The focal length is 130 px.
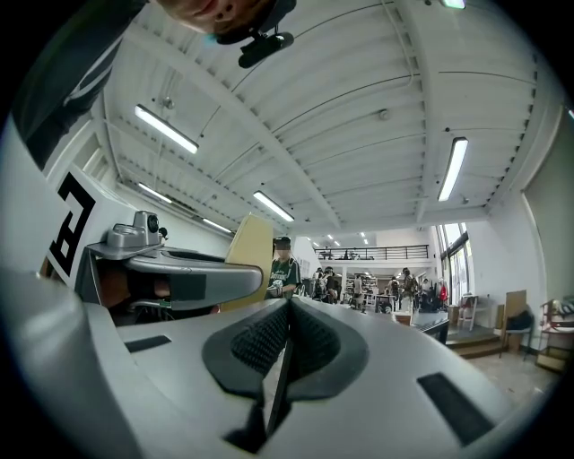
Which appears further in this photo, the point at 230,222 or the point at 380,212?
the point at 230,222

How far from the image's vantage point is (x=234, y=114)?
57.90 inches

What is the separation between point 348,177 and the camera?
7.682 feet

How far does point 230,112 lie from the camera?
4.729 ft

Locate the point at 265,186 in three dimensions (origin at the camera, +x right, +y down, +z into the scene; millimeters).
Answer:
(-542, -1026, 3085)

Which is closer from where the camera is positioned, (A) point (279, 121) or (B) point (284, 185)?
(A) point (279, 121)

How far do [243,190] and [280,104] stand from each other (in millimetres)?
2343

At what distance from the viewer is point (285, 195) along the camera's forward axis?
3.316m

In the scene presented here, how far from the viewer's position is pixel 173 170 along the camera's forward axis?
117.00 inches

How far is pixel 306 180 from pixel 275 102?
1428mm

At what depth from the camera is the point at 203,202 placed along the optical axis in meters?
4.428

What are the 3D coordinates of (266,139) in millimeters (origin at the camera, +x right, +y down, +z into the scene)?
(-320, -1358, 1817)

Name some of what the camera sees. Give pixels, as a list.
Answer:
- container [250,246]

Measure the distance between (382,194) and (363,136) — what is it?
144.2cm

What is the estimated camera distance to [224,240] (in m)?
5.420

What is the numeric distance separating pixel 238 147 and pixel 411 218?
4.269 meters

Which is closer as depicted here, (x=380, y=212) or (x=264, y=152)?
(x=264, y=152)

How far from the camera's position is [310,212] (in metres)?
3.844
